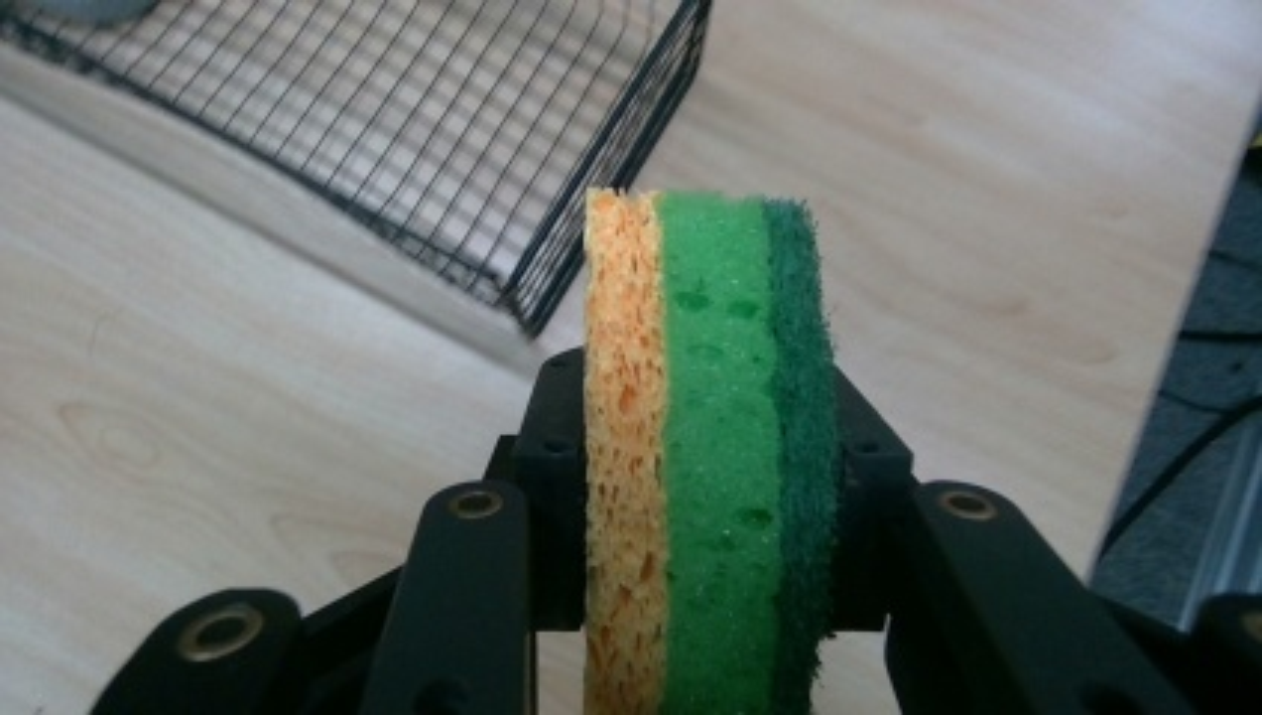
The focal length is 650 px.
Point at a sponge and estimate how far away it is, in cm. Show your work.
Location: (706, 382)
Edge pixels: (587, 451), (834, 451)
Apparent size = 834 - 587 = 247 px
Physical size ≈ 2.8 cm
Distance = focal length × physical size / apparent size = 650 × 2.8 / 247 = 7.4 cm
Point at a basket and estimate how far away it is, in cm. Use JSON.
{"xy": [444, 111], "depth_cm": 28.4}
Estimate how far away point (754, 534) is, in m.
0.069
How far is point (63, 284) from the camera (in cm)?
26.6
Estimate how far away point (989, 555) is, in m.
0.064
